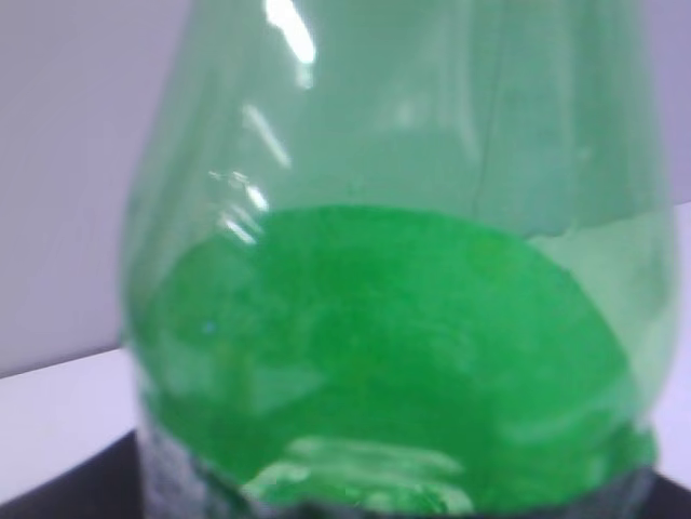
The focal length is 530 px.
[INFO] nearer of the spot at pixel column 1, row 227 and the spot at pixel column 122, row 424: the spot at pixel column 122, row 424
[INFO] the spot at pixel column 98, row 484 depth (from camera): 0.067 meters
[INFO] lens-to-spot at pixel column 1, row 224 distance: 0.287 meters
